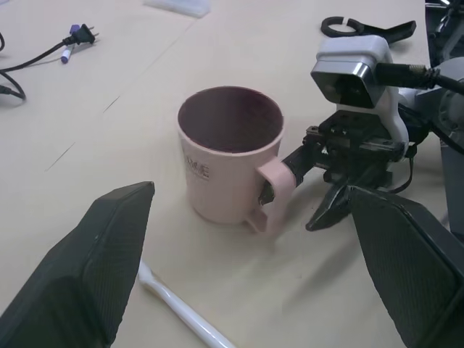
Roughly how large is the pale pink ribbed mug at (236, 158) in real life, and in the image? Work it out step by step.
True span ≈ 12.0 cm
Endpoints: (227, 86), (245, 220)
Span in pixels = sqrt((245 - 227)^2 + (220 - 86)^2) = 135 px
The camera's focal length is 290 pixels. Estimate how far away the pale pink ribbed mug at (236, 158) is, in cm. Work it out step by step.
Depth = focal length * true span / span in pixels = 290 * 12.0 / 135 = 25.8 cm
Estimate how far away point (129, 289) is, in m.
0.08
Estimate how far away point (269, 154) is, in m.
0.20
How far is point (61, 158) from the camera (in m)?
0.32
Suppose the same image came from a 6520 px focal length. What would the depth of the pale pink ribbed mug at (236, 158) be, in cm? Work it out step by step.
Depth = focal length * true span / span in pixels = 6520 * 12.0 / 135 = 579.6 cm
